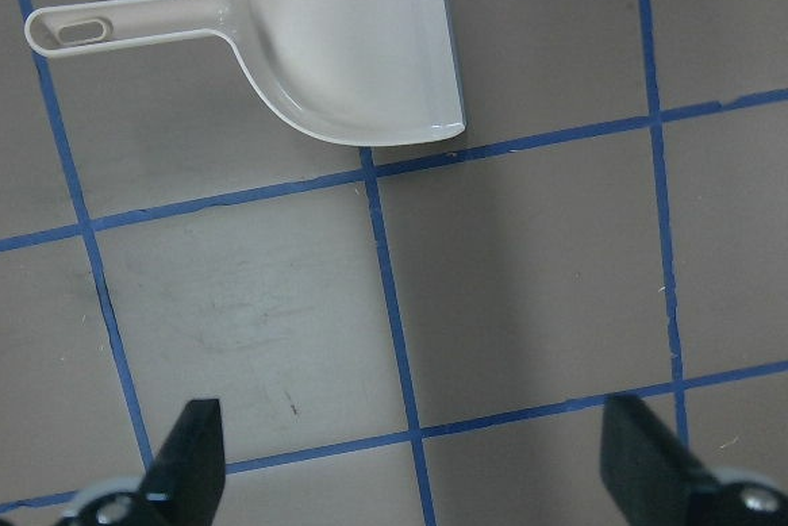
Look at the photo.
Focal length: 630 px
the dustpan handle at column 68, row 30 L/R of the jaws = left
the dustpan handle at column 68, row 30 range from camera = 419 millimeters
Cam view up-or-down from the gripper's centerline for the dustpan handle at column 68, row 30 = up
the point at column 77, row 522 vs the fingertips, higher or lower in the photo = lower
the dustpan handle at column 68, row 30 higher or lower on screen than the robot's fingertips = higher
